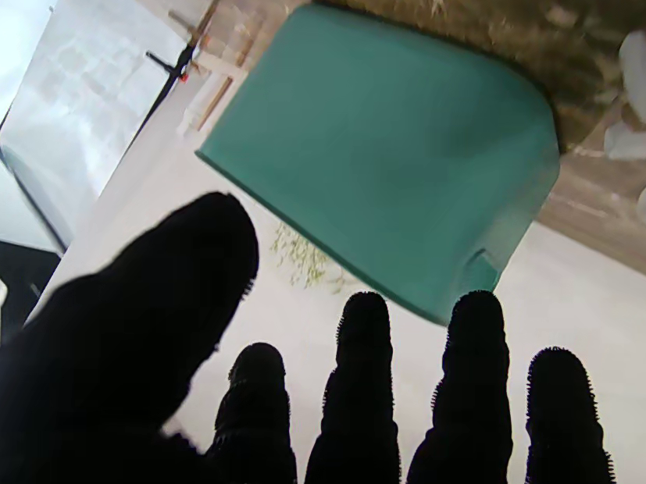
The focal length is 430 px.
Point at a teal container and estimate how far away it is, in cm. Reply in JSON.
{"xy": [384, 133], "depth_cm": 25.3}
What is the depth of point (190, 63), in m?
1.078
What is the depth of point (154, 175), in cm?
102.8
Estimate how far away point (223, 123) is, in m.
0.320
